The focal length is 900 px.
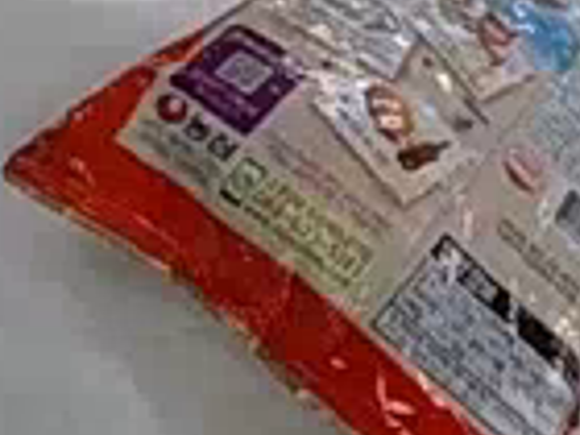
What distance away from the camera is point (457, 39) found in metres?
0.291

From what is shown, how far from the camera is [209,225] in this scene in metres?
0.236

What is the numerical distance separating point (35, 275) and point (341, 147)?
0.294 feet

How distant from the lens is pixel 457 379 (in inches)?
9.19

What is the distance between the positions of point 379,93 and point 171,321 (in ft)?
0.288

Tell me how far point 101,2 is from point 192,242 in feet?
0.374

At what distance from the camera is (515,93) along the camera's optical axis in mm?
290

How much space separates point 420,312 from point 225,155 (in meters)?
0.065

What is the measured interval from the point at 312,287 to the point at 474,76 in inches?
3.88

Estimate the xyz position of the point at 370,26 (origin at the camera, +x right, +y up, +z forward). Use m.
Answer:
(0.025, 0.059, 0.278)

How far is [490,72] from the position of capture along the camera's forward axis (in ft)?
0.950

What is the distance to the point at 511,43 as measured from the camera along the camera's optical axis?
0.987 ft

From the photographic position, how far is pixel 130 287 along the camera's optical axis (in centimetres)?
27.0

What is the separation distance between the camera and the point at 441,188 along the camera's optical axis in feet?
0.841

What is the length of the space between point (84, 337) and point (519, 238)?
0.124m

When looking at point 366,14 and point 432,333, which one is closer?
point 432,333

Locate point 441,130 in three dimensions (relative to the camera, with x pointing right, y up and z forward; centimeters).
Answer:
(4.5, 2.6, 26.6)

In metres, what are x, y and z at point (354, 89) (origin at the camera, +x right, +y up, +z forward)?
(0.019, 0.037, 0.260)

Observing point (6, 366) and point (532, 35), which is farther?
point (532, 35)

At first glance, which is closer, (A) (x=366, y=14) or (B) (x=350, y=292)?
(B) (x=350, y=292)

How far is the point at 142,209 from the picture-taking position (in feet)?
0.779
